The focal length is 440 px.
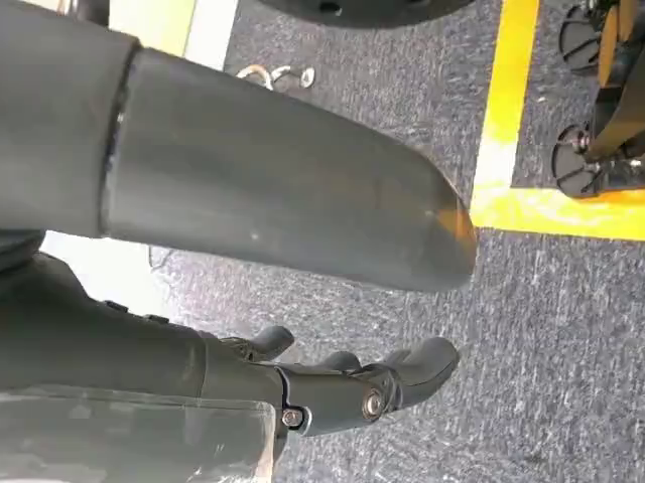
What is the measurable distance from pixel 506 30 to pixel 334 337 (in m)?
0.630

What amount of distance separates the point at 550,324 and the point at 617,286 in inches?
3.75

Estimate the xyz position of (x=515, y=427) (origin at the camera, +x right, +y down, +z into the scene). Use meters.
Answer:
(0.266, 0.256, 0.584)

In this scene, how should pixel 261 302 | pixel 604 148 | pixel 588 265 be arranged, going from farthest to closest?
pixel 261 302, pixel 588 265, pixel 604 148

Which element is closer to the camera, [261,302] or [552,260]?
[552,260]

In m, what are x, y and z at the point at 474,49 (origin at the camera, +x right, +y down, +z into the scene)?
(0.256, -0.324, 0.725)

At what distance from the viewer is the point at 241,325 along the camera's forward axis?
1142 mm

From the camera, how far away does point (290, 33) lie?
3.817 ft

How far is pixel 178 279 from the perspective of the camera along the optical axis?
1463mm

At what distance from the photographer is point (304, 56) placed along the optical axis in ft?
3.601

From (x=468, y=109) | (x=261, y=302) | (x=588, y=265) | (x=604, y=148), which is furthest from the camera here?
(x=261, y=302)

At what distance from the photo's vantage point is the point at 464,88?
730mm

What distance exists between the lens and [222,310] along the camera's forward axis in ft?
4.012

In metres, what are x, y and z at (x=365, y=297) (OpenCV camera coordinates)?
(0.083, 0.107, 0.835)

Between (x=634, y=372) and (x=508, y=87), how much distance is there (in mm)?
438

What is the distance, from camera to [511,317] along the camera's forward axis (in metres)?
0.613

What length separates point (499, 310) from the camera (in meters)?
0.628

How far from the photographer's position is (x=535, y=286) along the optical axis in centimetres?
59.2

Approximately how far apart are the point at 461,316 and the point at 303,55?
0.769m

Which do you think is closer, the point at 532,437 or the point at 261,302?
the point at 532,437

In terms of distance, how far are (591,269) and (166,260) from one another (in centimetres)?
134.9

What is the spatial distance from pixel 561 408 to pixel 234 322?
824 mm
